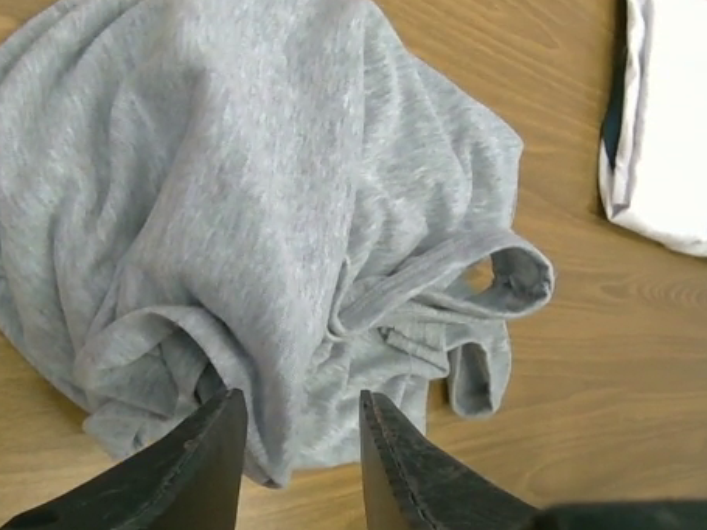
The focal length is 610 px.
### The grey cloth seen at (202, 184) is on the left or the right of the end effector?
left

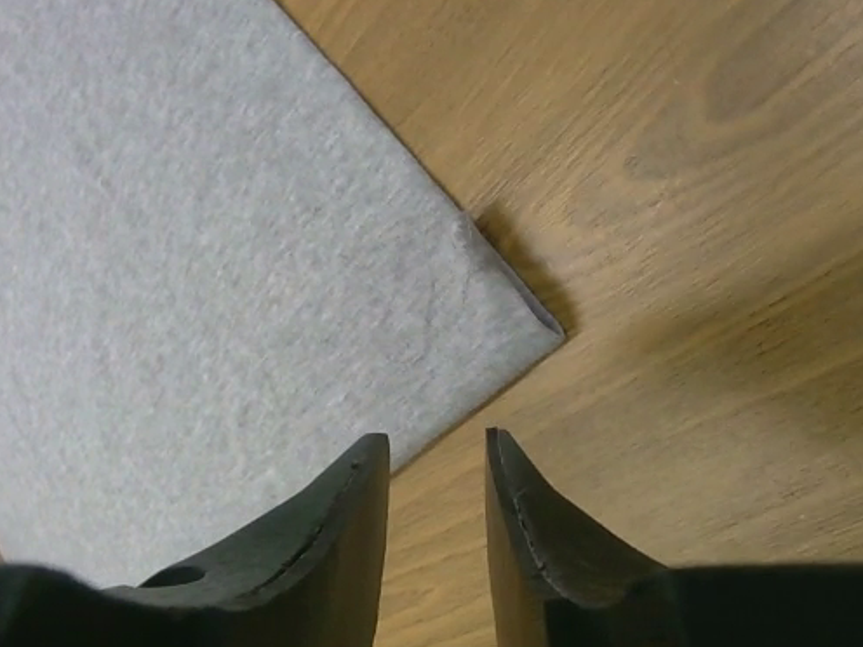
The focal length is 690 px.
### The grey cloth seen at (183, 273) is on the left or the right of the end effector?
left

